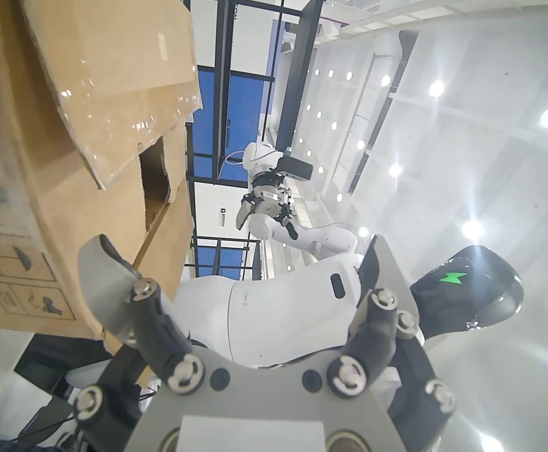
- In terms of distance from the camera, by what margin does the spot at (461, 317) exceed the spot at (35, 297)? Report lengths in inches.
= 14.4
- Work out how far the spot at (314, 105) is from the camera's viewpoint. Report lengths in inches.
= 253.4
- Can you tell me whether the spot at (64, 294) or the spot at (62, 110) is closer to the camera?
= spot at (62, 110)
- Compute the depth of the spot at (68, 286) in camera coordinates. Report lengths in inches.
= 4.8
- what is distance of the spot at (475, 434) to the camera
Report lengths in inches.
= 125.2
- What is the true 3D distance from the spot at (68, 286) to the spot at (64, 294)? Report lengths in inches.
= 0.4
